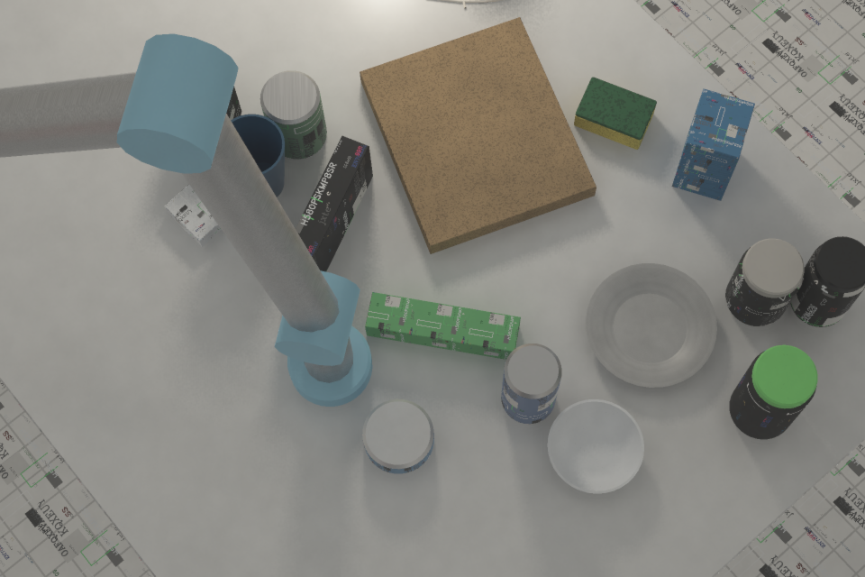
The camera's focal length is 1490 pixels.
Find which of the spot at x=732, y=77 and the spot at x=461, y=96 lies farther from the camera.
The spot at x=732, y=77 is further away.
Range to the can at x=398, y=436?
It's 1.76 meters away.
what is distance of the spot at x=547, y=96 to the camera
Close to 1.91 meters.
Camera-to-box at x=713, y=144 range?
About 1.77 meters from the camera.
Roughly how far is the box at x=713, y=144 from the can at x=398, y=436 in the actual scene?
I get 0.51 meters.
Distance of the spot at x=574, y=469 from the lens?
Looks like 1.77 meters.
